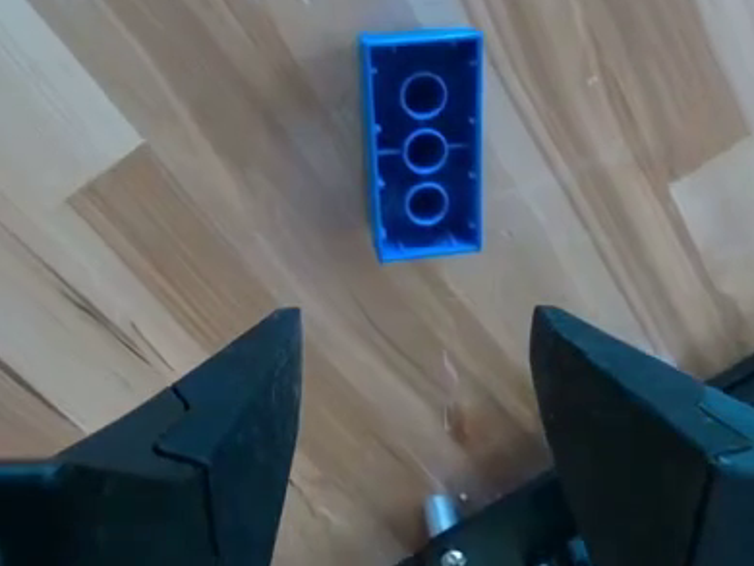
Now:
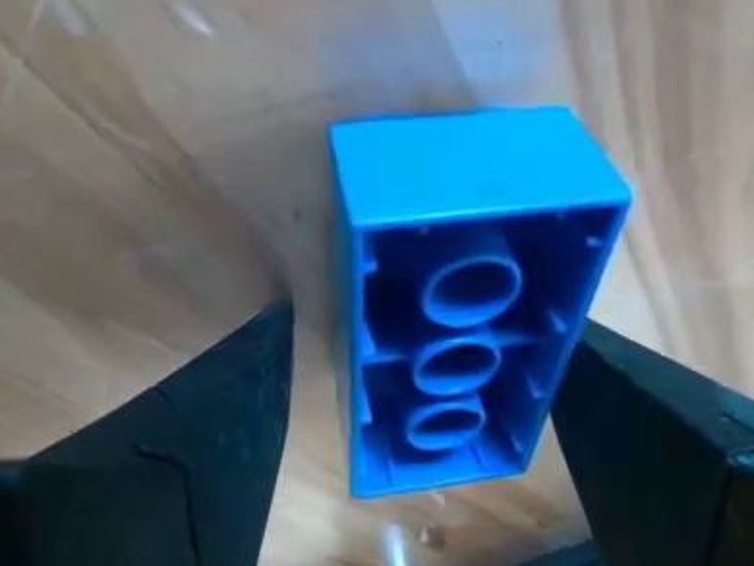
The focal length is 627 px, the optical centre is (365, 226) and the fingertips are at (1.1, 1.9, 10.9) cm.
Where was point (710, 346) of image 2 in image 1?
[609, 218]
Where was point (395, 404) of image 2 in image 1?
[397, 172]
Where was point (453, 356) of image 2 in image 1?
[421, 146]
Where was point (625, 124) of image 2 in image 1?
[503, 49]
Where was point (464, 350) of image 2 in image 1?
[427, 140]
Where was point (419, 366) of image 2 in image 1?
[406, 150]
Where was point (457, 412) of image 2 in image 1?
[432, 191]
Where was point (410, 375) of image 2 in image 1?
[402, 157]
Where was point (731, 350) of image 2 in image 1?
[627, 224]
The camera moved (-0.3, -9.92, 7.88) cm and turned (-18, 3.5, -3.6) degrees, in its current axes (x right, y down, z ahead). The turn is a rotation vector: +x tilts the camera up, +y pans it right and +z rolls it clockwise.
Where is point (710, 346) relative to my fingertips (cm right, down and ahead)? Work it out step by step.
Same point in image 1: (609, 218)
Lens distortion: small
Corrected for the turn = (609, 218) rotated by (18, -3.5, 3.6) degrees = (583, 31)
Disparity in y = 31 - 346 = -315 px
Pixels from centre = 31 - 226 = -195 px
Depth = (focal length * move down - pixels from centre * move ahead) / disparity = (627 * (-9.92) - (-195) * 7.88) / (-315) = (-6219.84 - (-1536.6)) / (-315) = -4683.24 / (-315) = 14.9 cm
Right of the camera = (x - centre x) * depth / focal length = (710 - 365) * 14.9 / 627 = 8.2 cm
Down from the camera = (y - centre y) * depth / focal length = (346 - 226) * 14.9 / 627 = 2.9 cm
Offset = (right, down, depth) - fingertips = (8.2, 2.9, 14.9) - (1.1, 1.9, 10.9) = (7.1, 1.0, 4.0) cm
Is that point where the fingertips would close? no
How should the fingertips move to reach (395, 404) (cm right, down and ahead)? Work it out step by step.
Same point in image 1: (397, 172)
Lens distortion: small
Corrected for the turn = (397, 172) rotated by (18, -3.5, 3.6) degrees = (370, -38)
Disparity in y = -38 - 404 = -442 px
Pixels from centre = -38 - 226 = -264 px
Depth = (focal length * move down - pixels from centre * move ahead) / disparity = (627 * (-9.92) - (-264) * 7.88) / (-442) = (-6219.84 - (-2080.32)) / (-442) = -4139.52 / (-442) = 9.4 cm
Right of the camera = (x - centre x) * depth / focal length = (395 - 365) * 9.4 / 627 = 0.4 cm
Down from the camera = (y - centre y) * depth / focal length = (404 - 226) * 9.4 / 627 = 2.7 cm
Offset = (right, down, depth) - fingertips = (0.4, 2.7, 9.4) - (1.1, 1.9, 10.9) = (-0.7, 0.8, -1.5) cm
Is that point where the fingertips would close? yes
